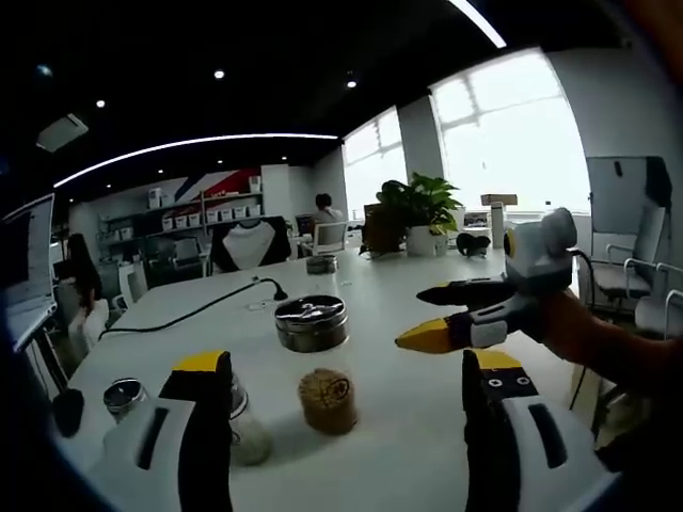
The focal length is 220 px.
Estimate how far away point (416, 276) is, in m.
0.639
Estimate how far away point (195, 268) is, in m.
3.489
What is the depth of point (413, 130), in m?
2.627
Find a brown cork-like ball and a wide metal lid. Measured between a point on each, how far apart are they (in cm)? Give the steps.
Brown cork-like ball: at (328, 400), depth ≈ 14.6 cm
Wide metal lid: at (311, 322), depth ≈ 13.7 cm
Gap across the image ≈ 7.0 cm
Depth gap = 14.6 − 13.7 = 0.9 cm
Total distance = √(gap across the image² + depth gap²) = √(7.0² + 0.9²) = 7.1 cm
